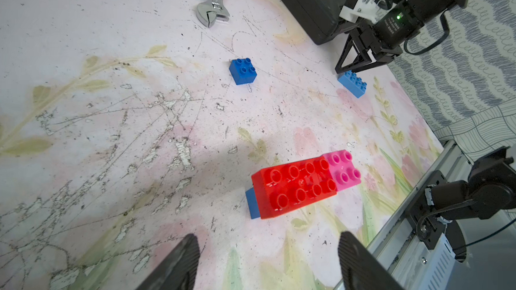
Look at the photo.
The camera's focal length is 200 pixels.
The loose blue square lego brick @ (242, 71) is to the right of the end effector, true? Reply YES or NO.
NO

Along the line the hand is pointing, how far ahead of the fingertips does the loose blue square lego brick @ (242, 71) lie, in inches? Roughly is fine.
10

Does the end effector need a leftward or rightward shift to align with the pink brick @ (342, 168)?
right

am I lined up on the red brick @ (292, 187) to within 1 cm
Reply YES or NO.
NO

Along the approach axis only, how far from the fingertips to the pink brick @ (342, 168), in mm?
80

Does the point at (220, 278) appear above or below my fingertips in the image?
below

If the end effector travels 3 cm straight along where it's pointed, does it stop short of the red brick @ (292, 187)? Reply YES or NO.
YES

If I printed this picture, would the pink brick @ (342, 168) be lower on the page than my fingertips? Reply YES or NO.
NO

